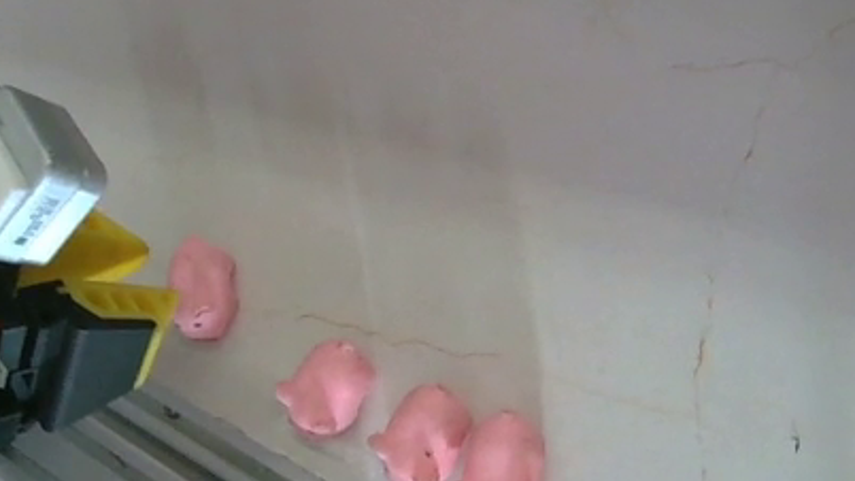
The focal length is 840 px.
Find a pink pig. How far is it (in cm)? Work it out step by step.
Pixel: (417, 448)
Edge pixels: (389, 480), (459, 399)
Size in the image = sqrt((459 - 389)^2 + (480 - 399)^2) = 107 px
True size: about 4.3 cm
Distance = focal length * true size / size in the image = 840 * 4.3 / 107 = 33.8 cm
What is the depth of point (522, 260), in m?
0.34
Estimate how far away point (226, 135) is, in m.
0.41
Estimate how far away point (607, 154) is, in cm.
33.0
